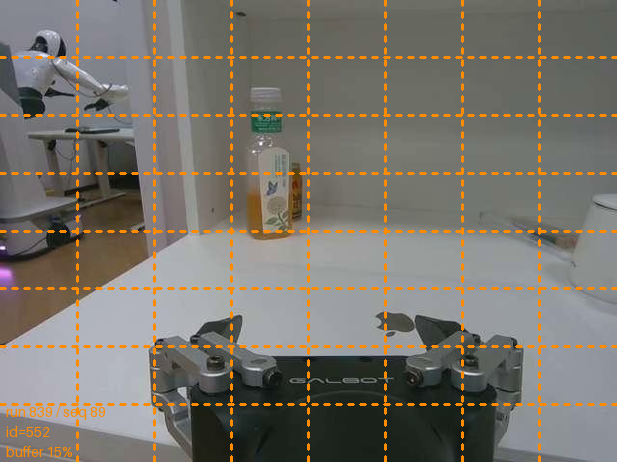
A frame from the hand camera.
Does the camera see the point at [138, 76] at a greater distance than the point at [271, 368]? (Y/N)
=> Y.
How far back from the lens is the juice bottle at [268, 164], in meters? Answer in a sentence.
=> The juice bottle at [268, 164] has a depth from the camera of 0.50 m.
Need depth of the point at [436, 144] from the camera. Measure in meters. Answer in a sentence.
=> The point at [436, 144] appears at a camera distance of 0.67 m.
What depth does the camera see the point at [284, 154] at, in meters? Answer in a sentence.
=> The point at [284, 154] sits 0.51 m from the camera.
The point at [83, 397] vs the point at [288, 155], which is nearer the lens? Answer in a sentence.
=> In the comparison between the point at [83, 397] and the point at [288, 155], the closer to the camera is the point at [83, 397].
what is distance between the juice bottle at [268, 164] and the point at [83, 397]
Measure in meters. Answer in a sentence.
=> Between the juice bottle at [268, 164] and the point at [83, 397], the distance is 0.34 m.
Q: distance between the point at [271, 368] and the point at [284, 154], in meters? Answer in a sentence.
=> Between the point at [271, 368] and the point at [284, 154], the distance is 0.41 m.
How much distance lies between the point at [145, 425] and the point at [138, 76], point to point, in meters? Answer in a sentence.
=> A string stretched from the point at [145, 425] to the point at [138, 76] would measure 0.72 m.
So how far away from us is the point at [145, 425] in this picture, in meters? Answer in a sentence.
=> The camera sees the point at [145, 425] at a depth of 0.22 m.
